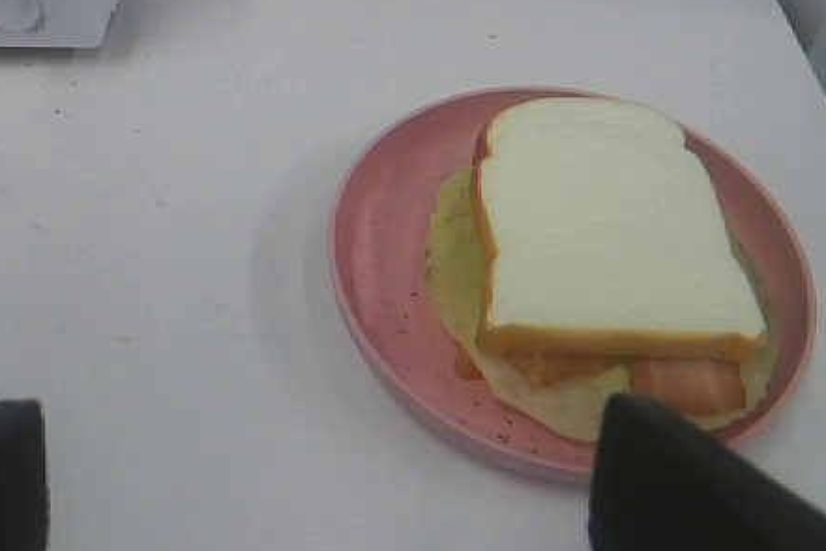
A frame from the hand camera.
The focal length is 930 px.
Report the horizontal and vertical correction that brings the gripper in line with the round button at (x=6, y=4). Report lengths in cm. A rough figure will do.
Roughly 16 centimeters to the left and 0 centimeters up.

Should the jaws be shifted right to match up with the sandwich? Write 1 for yes and 0 for no.
1

Still short of the sandwich after the jaws advance 13 centimeters straight ahead? Write 1 for yes and 0 for no.
1

What lateral offset separates the pink plate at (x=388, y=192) from the gripper's fingertips? Report lengths in cm. A rough figure will do.
That's 4 centimeters to the right.

Estimate how far from the lens the round button at (x=6, y=4) is. Report lengths in cm. A rough figure will do.
50 centimeters.

How far ahead along the tool axis is the pink plate from the TCP? Report lengths in cm. A rough figure will do.
33 centimeters or so.

